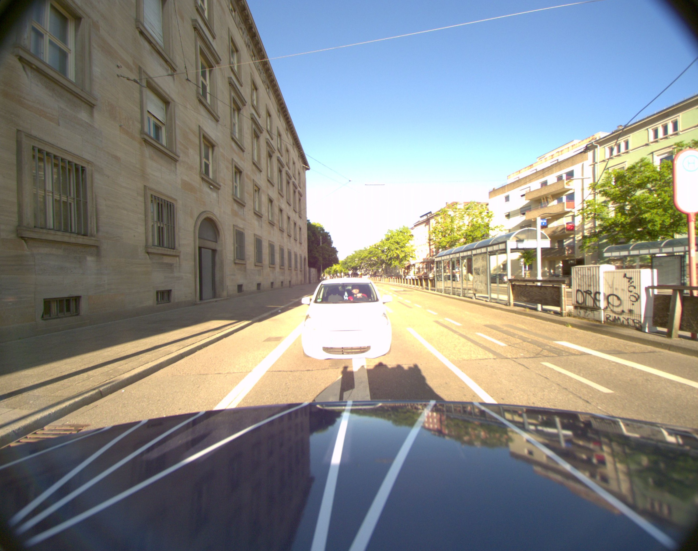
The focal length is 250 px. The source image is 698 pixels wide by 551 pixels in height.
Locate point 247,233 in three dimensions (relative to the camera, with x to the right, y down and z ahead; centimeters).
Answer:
(-740, -322, 1770)

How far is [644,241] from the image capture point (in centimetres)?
2074

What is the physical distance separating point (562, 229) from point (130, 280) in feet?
133

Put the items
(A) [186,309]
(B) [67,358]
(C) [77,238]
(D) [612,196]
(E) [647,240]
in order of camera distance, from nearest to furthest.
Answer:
1. (B) [67,358]
2. (C) [77,238]
3. (A) [186,309]
4. (E) [647,240]
5. (D) [612,196]

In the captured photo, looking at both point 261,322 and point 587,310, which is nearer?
point 587,310

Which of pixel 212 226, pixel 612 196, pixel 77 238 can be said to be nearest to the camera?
pixel 77 238

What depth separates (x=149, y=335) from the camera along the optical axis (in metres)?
6.71

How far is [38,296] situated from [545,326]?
13.1 meters

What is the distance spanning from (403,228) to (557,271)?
1649 inches

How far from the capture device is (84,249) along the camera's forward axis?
6776mm

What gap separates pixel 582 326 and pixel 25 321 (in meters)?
13.5

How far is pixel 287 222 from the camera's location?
93.8 ft

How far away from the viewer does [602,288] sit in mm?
5991

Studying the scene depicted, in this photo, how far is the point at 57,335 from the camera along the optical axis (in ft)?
20.2

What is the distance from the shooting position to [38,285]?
5.83m

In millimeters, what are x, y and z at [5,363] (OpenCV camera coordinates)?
(-6366, 1580, 4523)

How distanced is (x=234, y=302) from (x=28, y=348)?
883 centimetres

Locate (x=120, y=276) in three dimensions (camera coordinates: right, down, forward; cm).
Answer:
(-740, -4, 790)

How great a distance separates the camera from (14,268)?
213 inches

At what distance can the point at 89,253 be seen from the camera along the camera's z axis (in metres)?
6.96

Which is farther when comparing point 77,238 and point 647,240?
point 647,240

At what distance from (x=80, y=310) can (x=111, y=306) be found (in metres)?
0.86
